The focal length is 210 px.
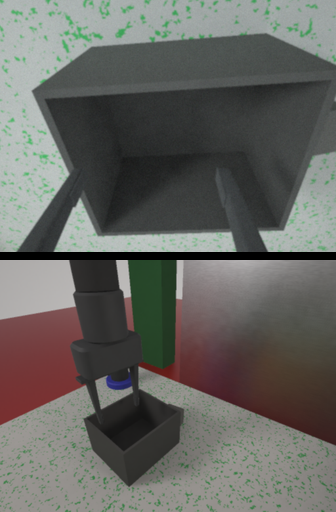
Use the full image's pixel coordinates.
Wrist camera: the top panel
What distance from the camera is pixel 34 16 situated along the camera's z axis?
0.513 feet

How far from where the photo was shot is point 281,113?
139 millimetres

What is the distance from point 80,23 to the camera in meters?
0.159

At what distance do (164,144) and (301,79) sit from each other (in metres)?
0.149

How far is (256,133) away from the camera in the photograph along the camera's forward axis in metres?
0.185

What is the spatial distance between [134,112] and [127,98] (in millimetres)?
16

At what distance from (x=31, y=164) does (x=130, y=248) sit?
20.8 cm

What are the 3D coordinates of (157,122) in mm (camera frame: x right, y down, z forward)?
(-10, -4, 206)

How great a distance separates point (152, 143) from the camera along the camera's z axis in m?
0.220

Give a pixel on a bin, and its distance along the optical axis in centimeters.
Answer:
(189, 131), 21.2 centimeters

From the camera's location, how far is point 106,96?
186mm

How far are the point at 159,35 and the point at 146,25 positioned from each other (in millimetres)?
12

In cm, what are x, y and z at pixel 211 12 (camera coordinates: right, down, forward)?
(3.3, -8.5, 15.4)

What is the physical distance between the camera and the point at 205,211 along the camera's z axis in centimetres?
17.0

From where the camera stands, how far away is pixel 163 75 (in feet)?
0.327
